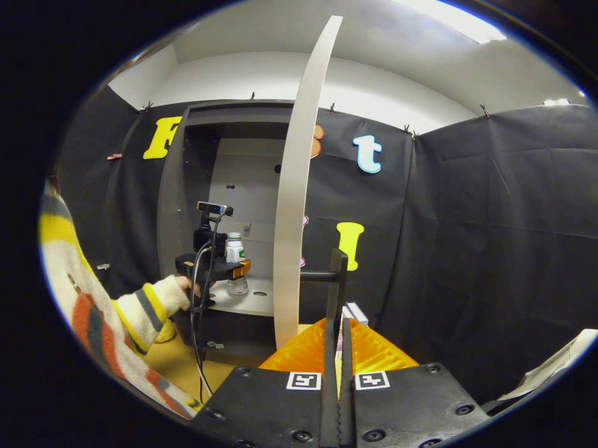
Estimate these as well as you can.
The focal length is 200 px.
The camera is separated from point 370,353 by 3 in.
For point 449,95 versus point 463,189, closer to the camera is point 463,189.
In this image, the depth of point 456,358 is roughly 20 in.
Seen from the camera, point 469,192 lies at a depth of 26 in.
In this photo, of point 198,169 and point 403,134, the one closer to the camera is point 198,169.
